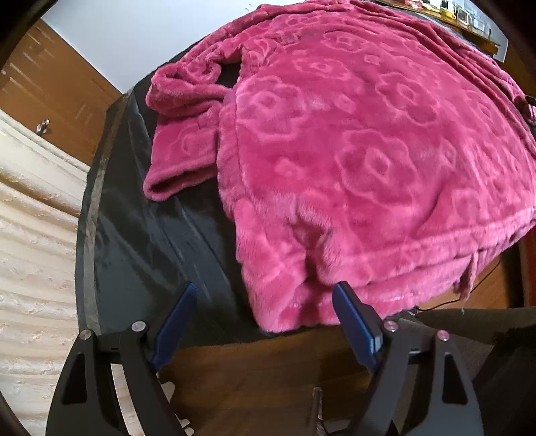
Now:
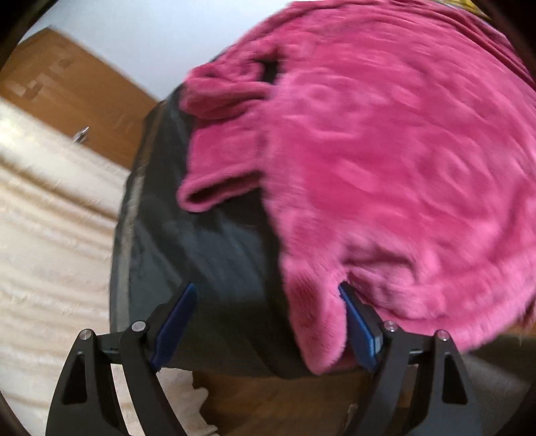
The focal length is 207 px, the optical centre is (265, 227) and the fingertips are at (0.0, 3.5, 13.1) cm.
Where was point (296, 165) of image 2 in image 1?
[243, 163]
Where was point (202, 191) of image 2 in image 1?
[163, 182]
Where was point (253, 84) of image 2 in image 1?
[212, 87]
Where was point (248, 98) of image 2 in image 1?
[207, 99]
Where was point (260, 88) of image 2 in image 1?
[218, 91]
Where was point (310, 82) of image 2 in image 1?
[261, 89]
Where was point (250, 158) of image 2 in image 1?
[205, 154]
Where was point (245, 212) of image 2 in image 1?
[200, 200]
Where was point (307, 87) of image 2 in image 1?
[258, 94]
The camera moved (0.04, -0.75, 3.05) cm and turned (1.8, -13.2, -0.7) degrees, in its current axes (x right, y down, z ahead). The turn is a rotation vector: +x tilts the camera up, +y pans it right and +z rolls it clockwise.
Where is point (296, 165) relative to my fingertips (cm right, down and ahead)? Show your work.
In image 1: (243, 163)
Lens distortion: small
Without the rotation = (243, 163) rotated by (-1.8, 13.2, 0.7) degrees = (292, 170)
Disparity in y = 170 - 165 = 5 px, too small to triangulate
Depth by eye ≈ 11.9 cm
Right of the camera ≈ 1.9 cm
Down from the camera ≈ -3.7 cm
From the fingertips = (right, down, depth) - fingertips = (1.9, -3.7, 11.9) - (0.0, 3.5, 13.1) = (1.9, -7.2, -1.2) cm
Between the fingers? no
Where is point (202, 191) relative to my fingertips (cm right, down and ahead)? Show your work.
In image 1: (163, 182)
Lens distortion: too large to triangulate
Depth by eye ≈ 20.6 cm
Right of the camera ≈ -6.5 cm
Down from the camera ≈ -3.7 cm
From the fingertips = (right, down, depth) - fingertips = (-6.5, -3.7, 20.6) - (0.0, 3.5, 13.1) = (-6.5, -7.2, 7.5) cm
Between the fingers? no
